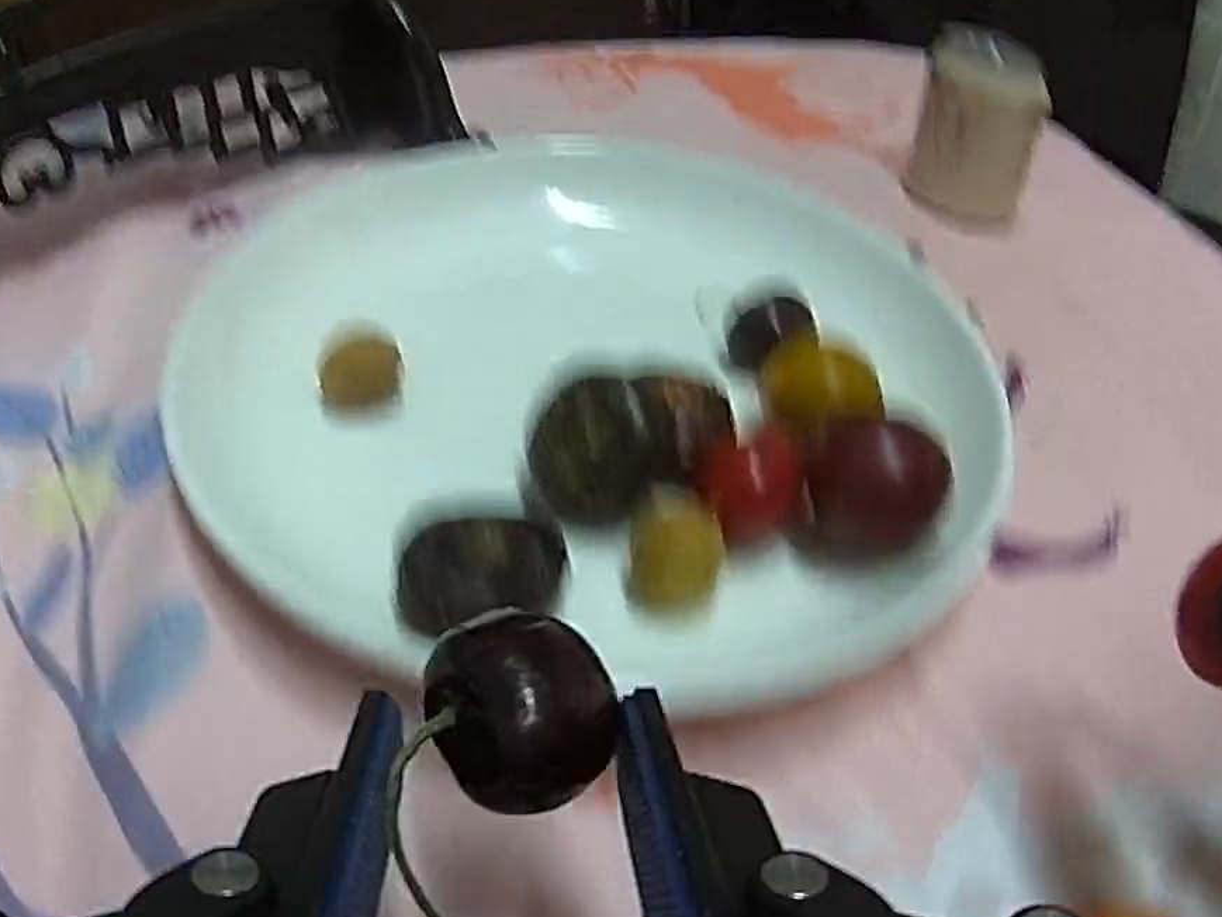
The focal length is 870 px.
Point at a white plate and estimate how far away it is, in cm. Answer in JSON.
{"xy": [516, 262], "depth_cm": 32.6}
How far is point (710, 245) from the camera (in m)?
0.33
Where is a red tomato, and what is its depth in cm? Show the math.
Position in the image: (751, 484)
Edges: (739, 443), (773, 531)
Span in pixels = sqrt((773 - 739)^2 + (531 - 443)^2) = 94 px
Real span: about 2.4 cm
Distance from the camera = focal length * real span / span in pixels = 870 * 2.4 / 94 = 22.2 cm
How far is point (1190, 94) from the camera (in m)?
1.07
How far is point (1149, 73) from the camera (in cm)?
114.2
